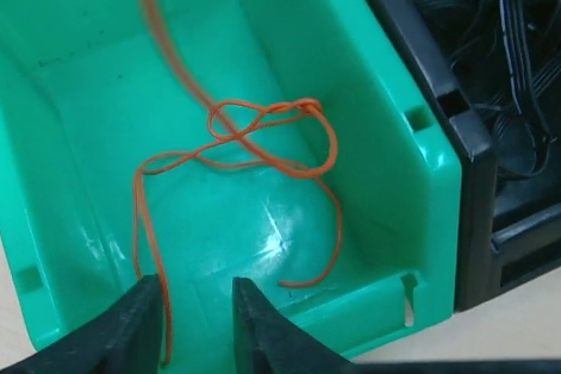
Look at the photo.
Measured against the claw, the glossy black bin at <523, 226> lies right.
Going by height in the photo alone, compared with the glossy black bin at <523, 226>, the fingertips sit lower.
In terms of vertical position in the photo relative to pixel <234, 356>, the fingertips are further up.
